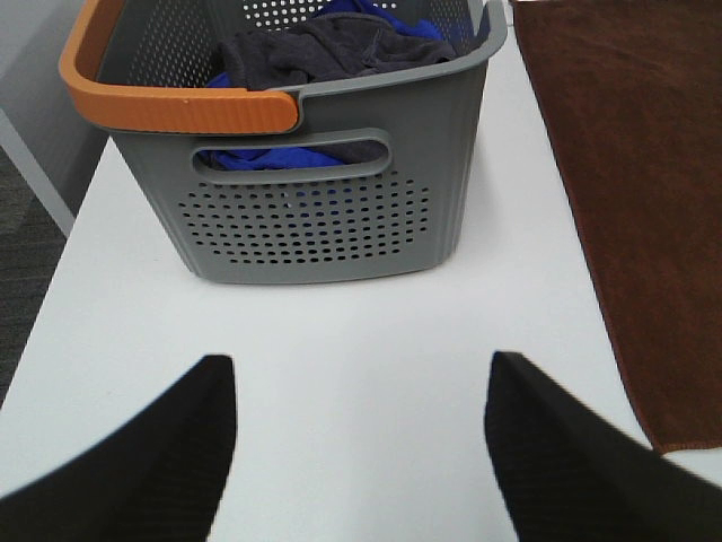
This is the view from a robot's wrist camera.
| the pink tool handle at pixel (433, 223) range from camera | No pink tool handle visible |
| distance from the surface at (445, 79) to the surface at (341, 291) | 20.2cm |
| the orange handle at pixel (169, 107) z distance from camera | 30.1cm |
| farther item, the surface at (376, 351) vs the surface at (404, 491) | The surface at (376, 351) |
